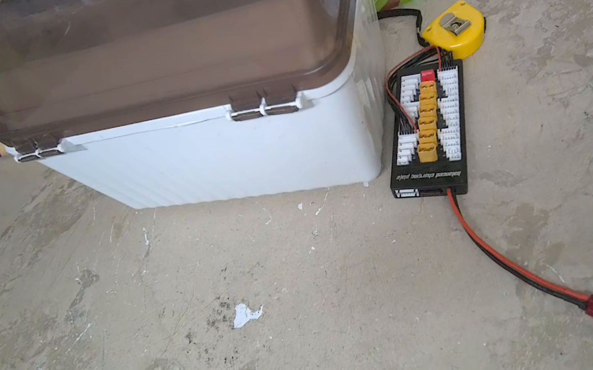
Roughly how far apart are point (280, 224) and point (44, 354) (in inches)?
11.54

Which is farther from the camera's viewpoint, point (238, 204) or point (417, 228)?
point (238, 204)

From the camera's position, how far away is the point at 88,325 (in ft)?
1.358

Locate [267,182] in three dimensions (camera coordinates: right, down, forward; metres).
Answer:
(-0.024, -0.001, 0.352)

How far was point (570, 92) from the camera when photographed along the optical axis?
11.11 inches

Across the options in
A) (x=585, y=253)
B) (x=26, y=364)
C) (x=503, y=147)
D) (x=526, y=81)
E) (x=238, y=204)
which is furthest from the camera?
(x=26, y=364)

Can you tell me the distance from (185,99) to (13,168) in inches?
21.12

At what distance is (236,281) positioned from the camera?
35.3cm

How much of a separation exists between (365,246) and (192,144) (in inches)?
6.56

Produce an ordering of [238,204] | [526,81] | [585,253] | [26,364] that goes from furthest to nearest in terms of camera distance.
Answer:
[26,364]
[238,204]
[526,81]
[585,253]

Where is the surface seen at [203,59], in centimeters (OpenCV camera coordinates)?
(-5.5, -7.2, 23.8)

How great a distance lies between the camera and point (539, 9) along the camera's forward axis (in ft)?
1.118

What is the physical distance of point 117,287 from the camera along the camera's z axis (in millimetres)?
421

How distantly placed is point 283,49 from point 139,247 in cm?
31.2

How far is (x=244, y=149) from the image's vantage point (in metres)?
0.304

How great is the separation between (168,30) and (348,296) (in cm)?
21.9

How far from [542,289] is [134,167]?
36.1 cm

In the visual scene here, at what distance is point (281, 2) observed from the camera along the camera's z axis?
0.638 ft

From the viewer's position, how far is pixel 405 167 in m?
0.304

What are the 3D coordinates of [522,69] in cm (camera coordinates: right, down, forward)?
(22.5, -10.8, 31.6)

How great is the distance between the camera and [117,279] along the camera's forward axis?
42.7 centimetres

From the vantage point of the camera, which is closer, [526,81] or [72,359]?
[526,81]

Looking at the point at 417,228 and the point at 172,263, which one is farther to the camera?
the point at 172,263
